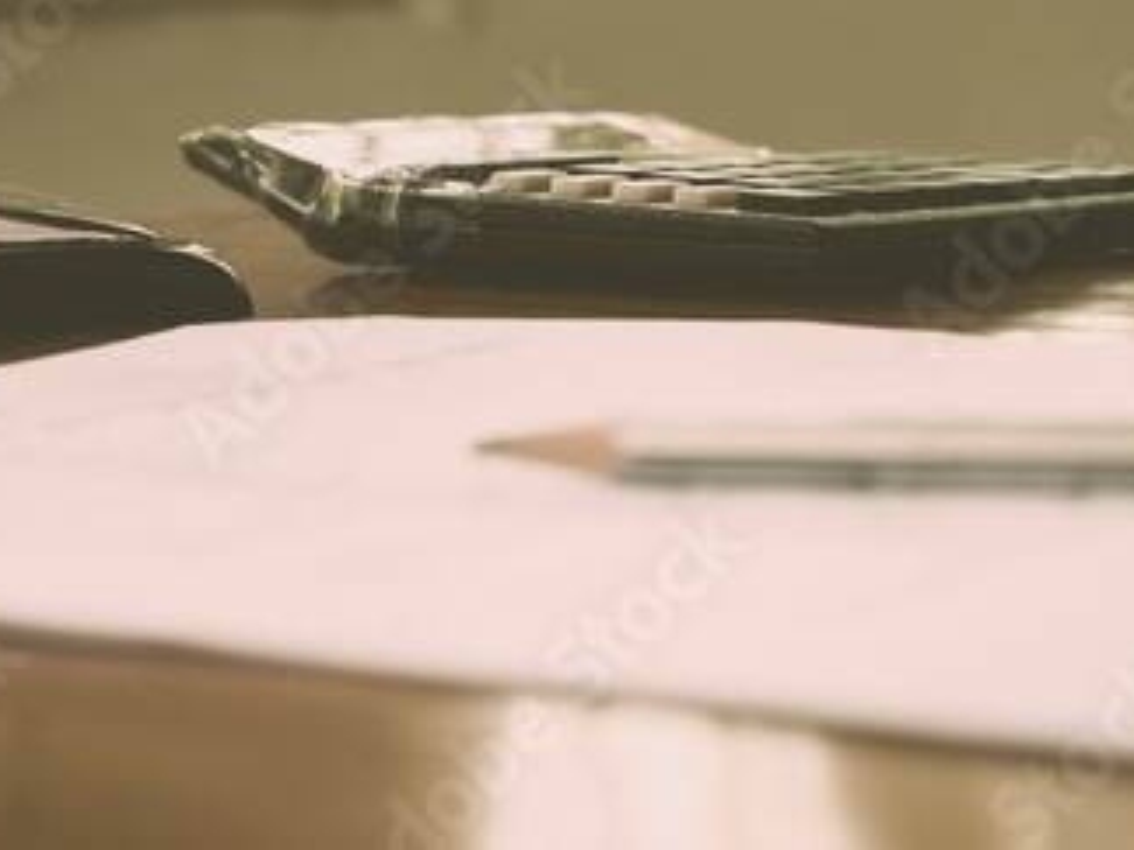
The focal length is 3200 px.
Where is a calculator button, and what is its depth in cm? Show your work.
Location: (796, 201)
Edge pixels: (740, 201), (852, 204)
Size in the image = √((852 - 740)² + (204 - 201)²) = 112 px
Actual size ≈ 1.6 cm
Depth = focal length · actual size / size in the image = 3200 · 1.6 / 112 = 45.7 cm
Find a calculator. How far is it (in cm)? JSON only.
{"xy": [684, 197], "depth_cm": 47.5}
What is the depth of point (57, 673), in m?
0.292
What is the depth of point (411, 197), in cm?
49.5
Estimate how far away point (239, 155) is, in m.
0.538
